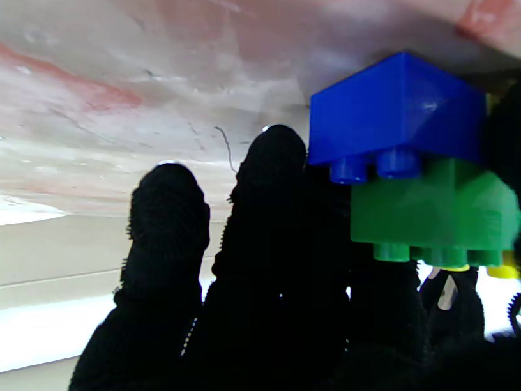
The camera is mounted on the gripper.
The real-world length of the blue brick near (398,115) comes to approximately 1.6 in.
